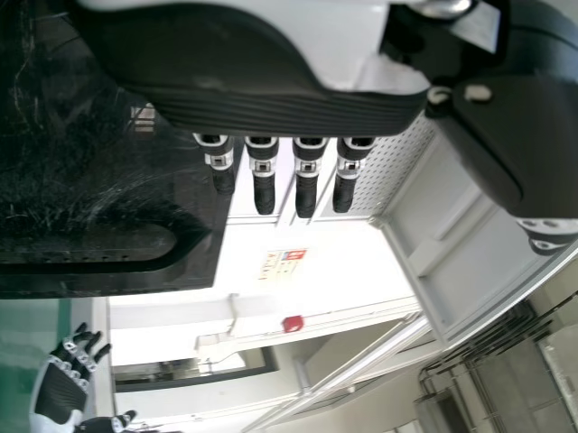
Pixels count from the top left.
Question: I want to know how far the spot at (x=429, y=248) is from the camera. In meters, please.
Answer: 0.818m

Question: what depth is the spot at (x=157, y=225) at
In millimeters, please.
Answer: 257mm

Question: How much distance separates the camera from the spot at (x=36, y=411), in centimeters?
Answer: 24.2cm

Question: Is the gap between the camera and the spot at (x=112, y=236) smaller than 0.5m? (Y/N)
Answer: Y

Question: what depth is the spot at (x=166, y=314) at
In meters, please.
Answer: 1.136m

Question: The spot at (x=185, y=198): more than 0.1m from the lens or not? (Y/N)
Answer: Y

